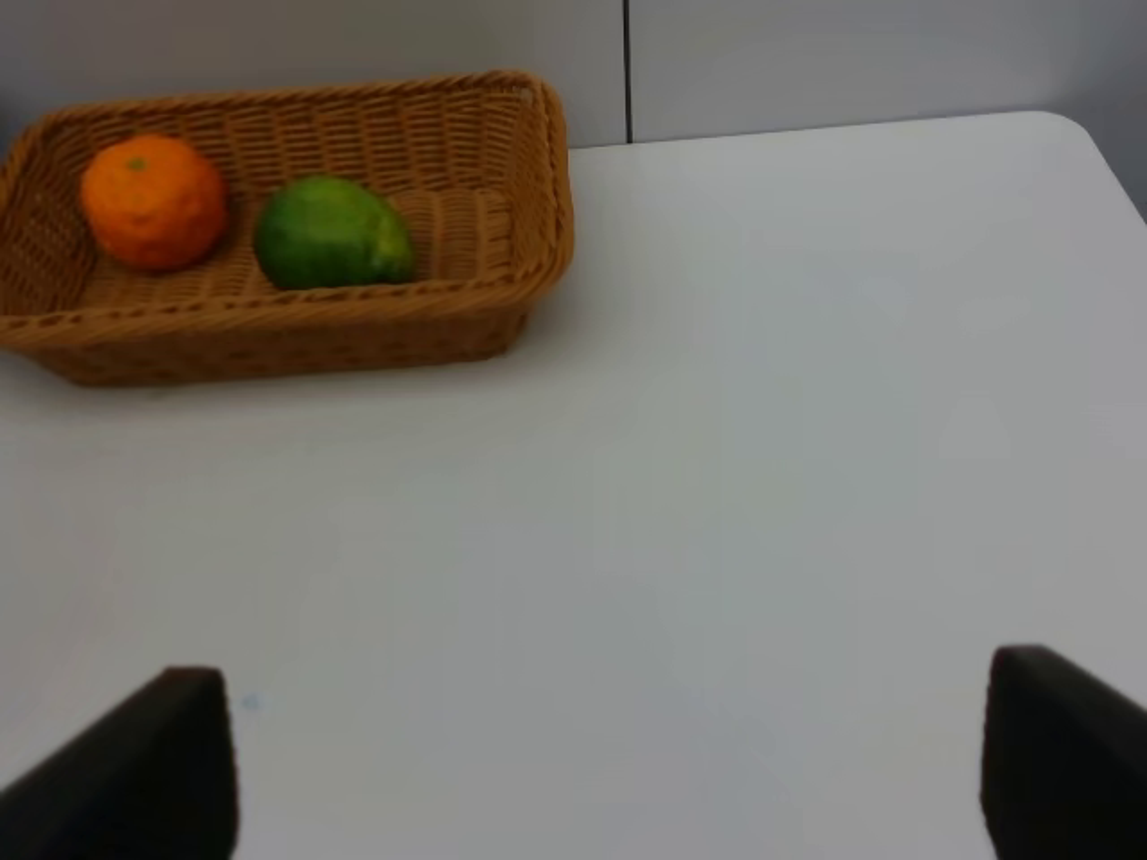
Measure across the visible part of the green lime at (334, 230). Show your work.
Actual size ~ 7.7 cm
Endpoints: (254, 236), (406, 225)
Apparent size = sqrt((406 - 254)**2 + (236 - 225)**2) = 152 px
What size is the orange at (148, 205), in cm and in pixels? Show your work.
Actual size ~ 7.2 cm
Endpoints: (93, 228), (219, 177)
Apparent size = sqrt((219 - 93)**2 + (228 - 177)**2) = 136 px
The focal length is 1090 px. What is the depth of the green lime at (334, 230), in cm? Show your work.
Depth = focal length * actual size / apparent size = 1090 * 7.7 / 152 = 55.2 cm
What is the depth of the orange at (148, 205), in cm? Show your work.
Depth = focal length * actual size / apparent size = 1090 * 7.2 / 136 = 57.7 cm
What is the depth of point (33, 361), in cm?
53.4
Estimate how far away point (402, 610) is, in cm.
46.2
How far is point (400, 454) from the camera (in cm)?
52.5
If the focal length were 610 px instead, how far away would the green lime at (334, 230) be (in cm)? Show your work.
Depth = focal length * actual size / apparent size = 610 * 7.7 / 152 = 30.9 cm
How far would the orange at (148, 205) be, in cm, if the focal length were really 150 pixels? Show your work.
Depth = focal length * actual size / apparent size = 150 * 7.2 / 136 = 7.9 cm
